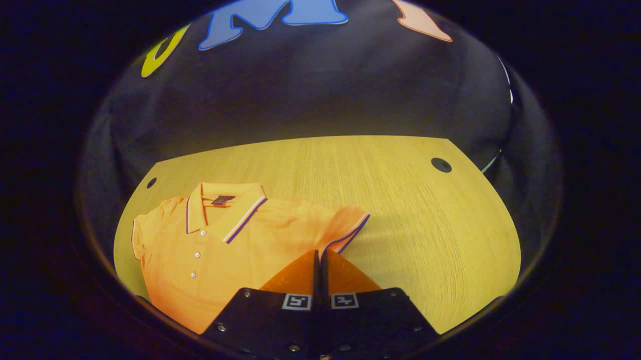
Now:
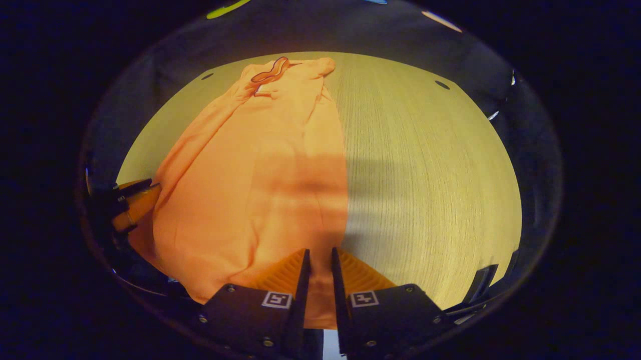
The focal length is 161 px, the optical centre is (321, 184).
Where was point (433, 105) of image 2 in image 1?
[438, 263]
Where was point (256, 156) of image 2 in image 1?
out of view
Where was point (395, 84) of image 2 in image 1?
[376, 238]
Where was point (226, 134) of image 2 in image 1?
out of view
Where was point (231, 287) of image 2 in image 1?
on the gripper
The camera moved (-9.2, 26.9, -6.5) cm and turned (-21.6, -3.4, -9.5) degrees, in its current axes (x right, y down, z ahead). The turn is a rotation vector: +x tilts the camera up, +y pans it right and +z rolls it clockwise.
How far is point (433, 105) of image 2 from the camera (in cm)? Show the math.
Same point in image 1: (438, 263)
Lens distortion: too large to triangulate
Estimated depth ≈ 23.6 cm
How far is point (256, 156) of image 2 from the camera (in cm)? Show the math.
Same point in image 1: out of view, so can't triangulate
Estimated depth ≈ 16.9 cm
